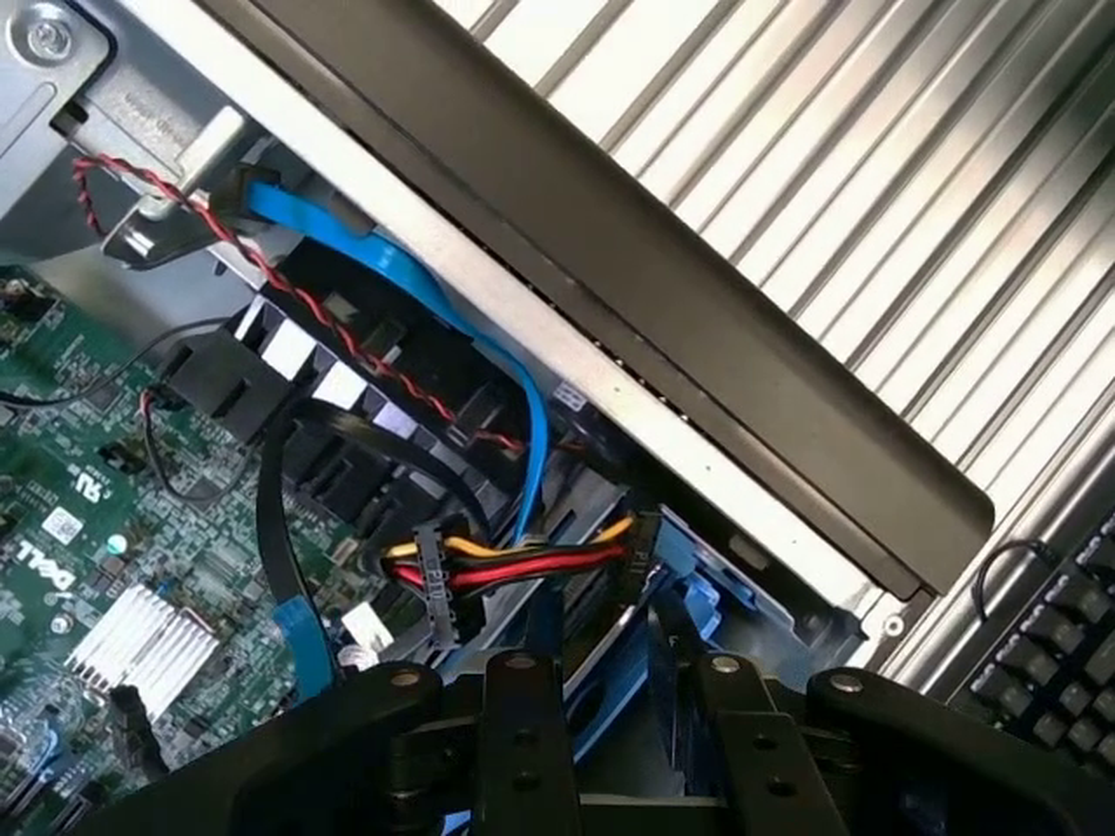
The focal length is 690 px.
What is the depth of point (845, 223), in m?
0.347
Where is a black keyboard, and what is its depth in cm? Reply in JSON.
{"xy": [1042, 688], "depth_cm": 32.4}
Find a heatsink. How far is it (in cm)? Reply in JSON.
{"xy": [148, 645], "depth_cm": 28.7}
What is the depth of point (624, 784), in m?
0.217
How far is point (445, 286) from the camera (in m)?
0.164
